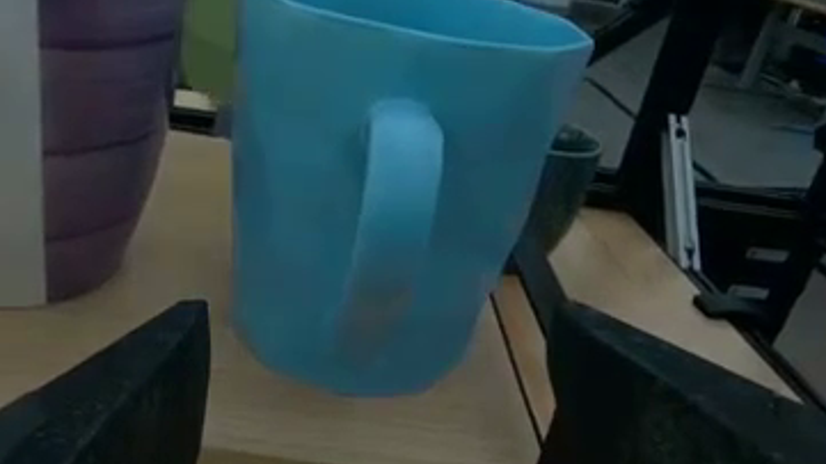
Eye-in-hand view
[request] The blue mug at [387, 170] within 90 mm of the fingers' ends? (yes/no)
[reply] yes
